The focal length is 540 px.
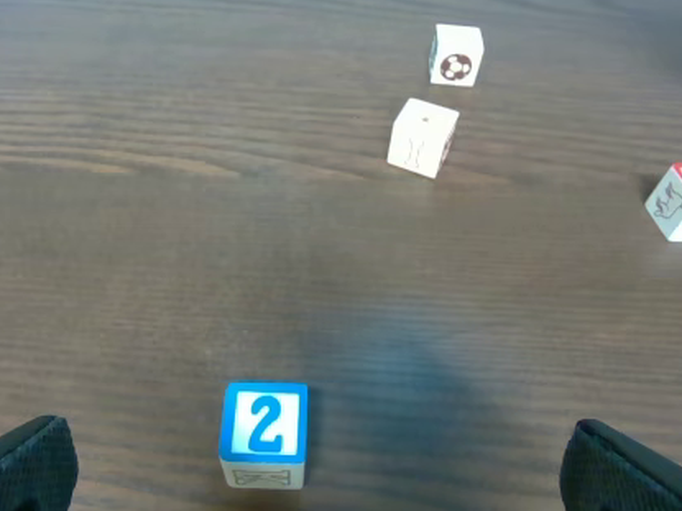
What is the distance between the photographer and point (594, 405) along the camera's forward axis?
0.233 meters

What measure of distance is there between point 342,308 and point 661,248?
178mm

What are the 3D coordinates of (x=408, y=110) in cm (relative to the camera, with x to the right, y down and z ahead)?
(3.8, -8.2, 30.6)

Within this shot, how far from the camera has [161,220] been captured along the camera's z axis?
0.282 meters

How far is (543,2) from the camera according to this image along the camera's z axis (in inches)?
18.58

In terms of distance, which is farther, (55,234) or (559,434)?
(55,234)

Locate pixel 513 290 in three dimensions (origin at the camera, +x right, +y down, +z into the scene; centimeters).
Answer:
(8.5, 1.7, 27.0)

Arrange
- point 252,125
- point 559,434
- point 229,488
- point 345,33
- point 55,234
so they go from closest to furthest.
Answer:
point 229,488
point 559,434
point 55,234
point 252,125
point 345,33

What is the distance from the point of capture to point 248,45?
399 mm

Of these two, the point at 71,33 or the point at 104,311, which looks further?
the point at 71,33

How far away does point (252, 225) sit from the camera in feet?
0.934

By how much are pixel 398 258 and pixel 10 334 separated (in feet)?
0.614

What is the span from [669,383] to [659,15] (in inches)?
14.52

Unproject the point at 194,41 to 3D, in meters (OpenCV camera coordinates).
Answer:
(-0.111, -0.161, 0.398)

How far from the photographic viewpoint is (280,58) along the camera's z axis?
15.34 inches

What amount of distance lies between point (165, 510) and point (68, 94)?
28.0cm

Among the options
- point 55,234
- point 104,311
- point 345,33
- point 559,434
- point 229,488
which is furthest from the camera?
point 345,33

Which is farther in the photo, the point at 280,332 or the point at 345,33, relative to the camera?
the point at 345,33

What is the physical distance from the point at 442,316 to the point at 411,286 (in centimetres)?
2.2

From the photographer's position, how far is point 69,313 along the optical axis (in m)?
0.242

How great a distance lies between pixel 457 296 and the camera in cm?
26.4

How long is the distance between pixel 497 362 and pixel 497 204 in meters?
0.102

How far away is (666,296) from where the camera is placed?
0.273 meters
